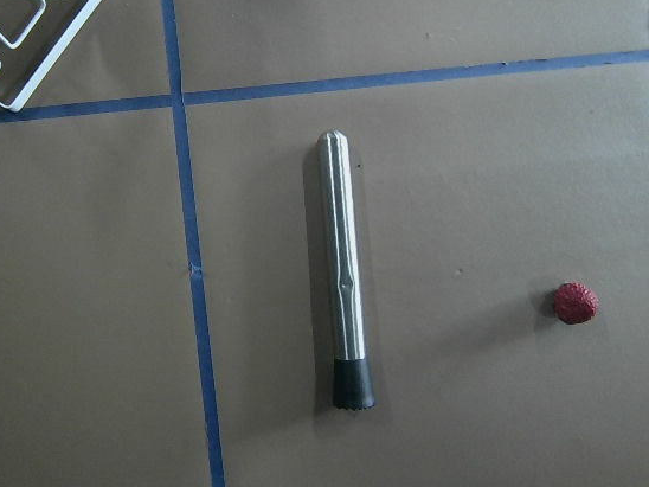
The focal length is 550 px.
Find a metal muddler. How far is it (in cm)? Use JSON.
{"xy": [353, 383], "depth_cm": 40.3}
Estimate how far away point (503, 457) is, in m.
0.429
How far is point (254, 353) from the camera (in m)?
0.421
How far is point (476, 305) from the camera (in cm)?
43.5
